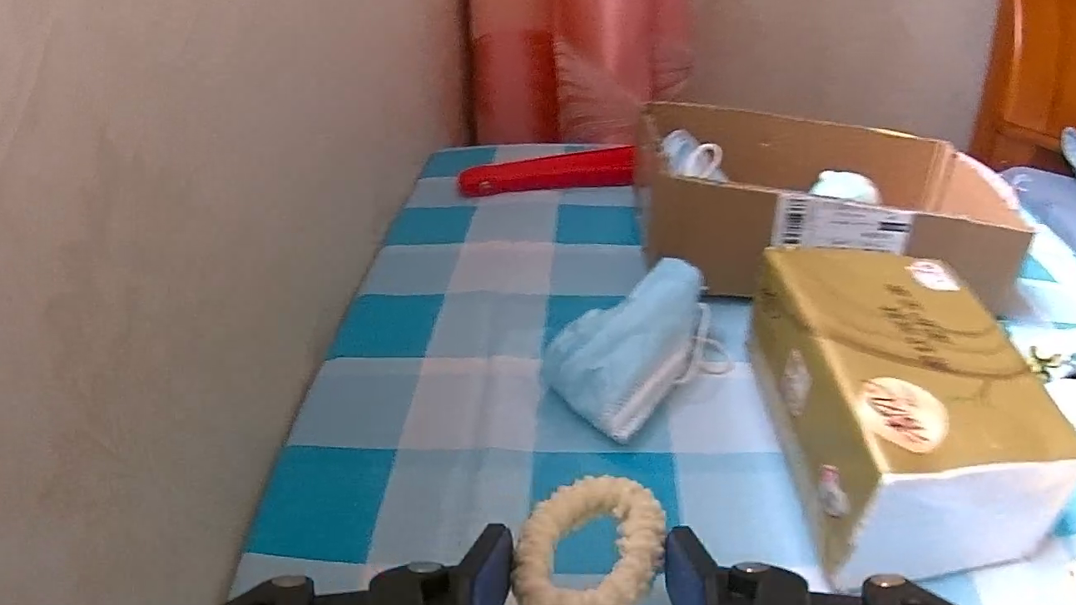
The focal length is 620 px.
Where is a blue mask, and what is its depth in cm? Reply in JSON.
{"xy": [613, 364], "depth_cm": 24.8}
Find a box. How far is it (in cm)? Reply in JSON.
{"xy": [932, 458], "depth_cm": 16.0}
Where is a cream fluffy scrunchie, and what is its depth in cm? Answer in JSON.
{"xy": [641, 523], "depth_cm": 15.3}
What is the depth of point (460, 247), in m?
0.367
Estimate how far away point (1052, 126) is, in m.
0.870
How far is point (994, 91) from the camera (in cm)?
90.2
